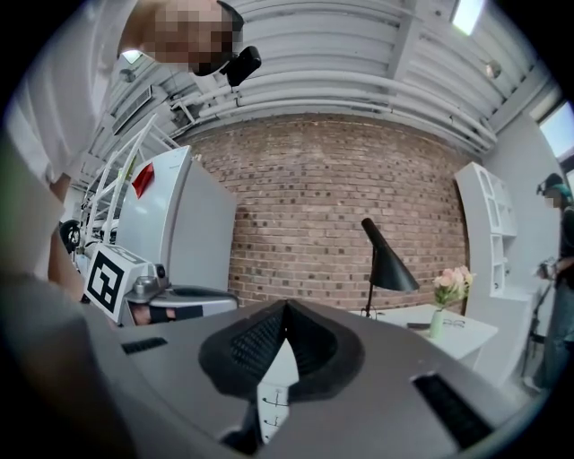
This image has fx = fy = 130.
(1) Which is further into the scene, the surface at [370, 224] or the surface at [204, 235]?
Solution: surface at [204, 235]
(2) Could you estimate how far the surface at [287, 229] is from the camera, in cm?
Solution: 95.2
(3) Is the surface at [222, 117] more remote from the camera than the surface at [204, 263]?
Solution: yes
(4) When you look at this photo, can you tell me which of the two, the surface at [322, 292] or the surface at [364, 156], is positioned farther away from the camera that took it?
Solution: surface at [364, 156]
